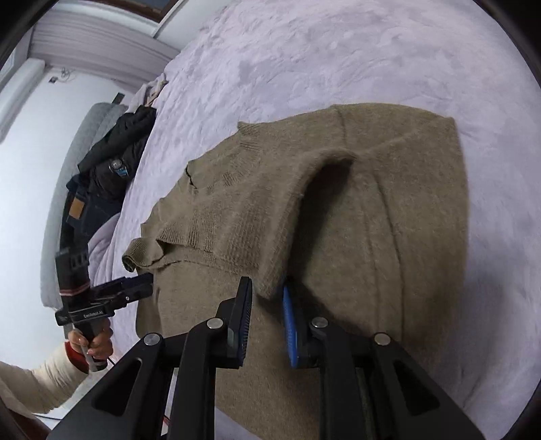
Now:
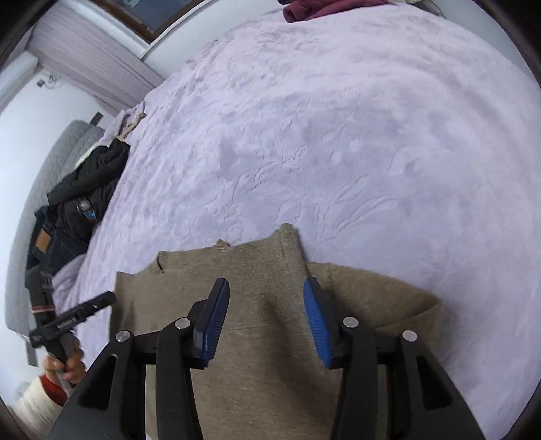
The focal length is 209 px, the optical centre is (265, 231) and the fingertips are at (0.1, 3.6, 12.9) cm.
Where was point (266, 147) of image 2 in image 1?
[276, 53]
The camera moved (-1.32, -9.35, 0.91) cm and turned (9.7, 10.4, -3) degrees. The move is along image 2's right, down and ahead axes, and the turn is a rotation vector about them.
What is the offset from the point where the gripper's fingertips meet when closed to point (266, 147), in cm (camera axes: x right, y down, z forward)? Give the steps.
Match in image 1: (276, 53)
Lens distortion: too large to triangulate
Estimated depth ~ 21.3 cm
Right of the camera ~ 0.1 cm
Down from the camera ~ -9.0 cm
Offset = (right, down, depth) - fingertips = (0.1, -9.0, 21.3) - (0.1, 3.6, 12.9) = (0.0, -12.6, 8.4) cm
Would the fingertips close on that exact spot? no
